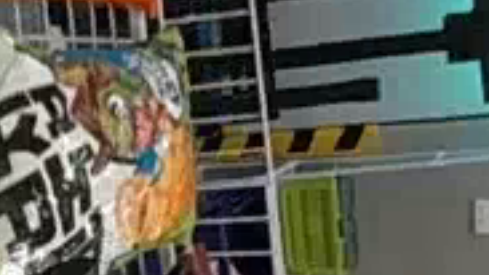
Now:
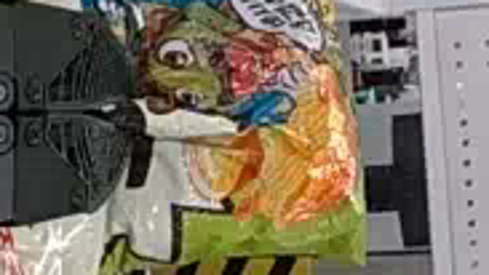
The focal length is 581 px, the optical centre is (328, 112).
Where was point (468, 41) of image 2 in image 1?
out of view
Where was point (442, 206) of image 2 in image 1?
out of view
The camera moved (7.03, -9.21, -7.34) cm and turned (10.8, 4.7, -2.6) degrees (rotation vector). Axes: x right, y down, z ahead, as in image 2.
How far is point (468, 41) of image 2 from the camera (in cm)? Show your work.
Same point in image 1: out of view, so can't triangulate
Estimated depth ≈ 48.4 cm
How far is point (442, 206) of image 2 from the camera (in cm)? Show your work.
Same point in image 1: out of view, so can't triangulate
Estimated depth ≈ 47.9 cm
